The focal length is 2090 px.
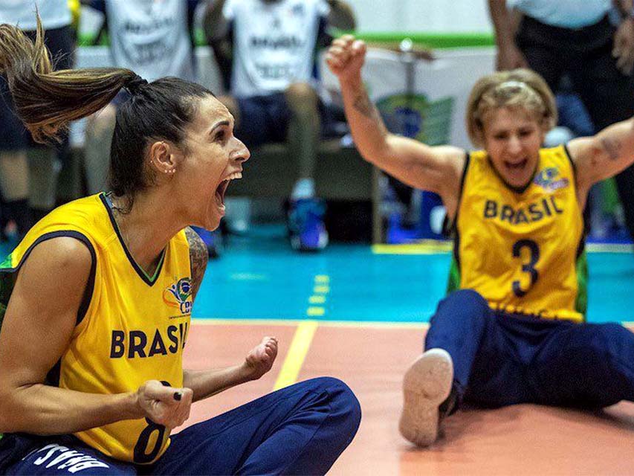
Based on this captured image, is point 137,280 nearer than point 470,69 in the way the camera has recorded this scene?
Yes

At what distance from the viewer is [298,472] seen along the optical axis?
4.39 metres

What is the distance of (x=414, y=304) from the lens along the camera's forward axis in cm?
1030

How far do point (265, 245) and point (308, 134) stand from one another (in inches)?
48.9

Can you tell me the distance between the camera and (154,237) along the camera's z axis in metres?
4.35

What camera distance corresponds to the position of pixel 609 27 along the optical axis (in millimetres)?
11124

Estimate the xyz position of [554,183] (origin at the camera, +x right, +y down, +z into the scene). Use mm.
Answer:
(810, -187, 7148)

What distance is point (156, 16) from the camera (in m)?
13.6

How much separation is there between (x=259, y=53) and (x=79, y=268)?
10.2 metres

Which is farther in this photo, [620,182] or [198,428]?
[620,182]

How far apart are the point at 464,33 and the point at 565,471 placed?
617 inches

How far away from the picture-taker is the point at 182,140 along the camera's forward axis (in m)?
4.28

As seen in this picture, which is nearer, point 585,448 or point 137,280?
point 137,280

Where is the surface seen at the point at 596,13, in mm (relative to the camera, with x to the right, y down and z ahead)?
(1473, -1181, 11022)

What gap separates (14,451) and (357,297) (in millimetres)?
6685

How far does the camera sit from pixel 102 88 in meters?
4.30

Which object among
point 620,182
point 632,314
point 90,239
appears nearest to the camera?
point 90,239

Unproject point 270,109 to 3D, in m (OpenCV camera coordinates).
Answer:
(-0.31, -0.84, 13.73)

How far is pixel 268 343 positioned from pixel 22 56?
857 millimetres

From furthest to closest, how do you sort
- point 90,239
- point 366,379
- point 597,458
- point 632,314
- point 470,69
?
point 470,69
point 632,314
point 366,379
point 597,458
point 90,239

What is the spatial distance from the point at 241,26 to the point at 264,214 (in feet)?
14.1

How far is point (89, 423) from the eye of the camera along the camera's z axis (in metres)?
3.94

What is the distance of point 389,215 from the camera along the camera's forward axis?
1589 cm
